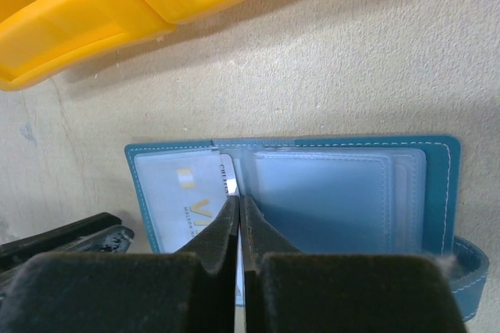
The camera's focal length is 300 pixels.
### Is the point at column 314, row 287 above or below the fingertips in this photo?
In the photo, the point at column 314, row 287 is below the fingertips.

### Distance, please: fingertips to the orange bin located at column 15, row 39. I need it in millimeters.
I'd put it at 119mm.

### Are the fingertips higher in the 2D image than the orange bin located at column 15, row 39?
No.

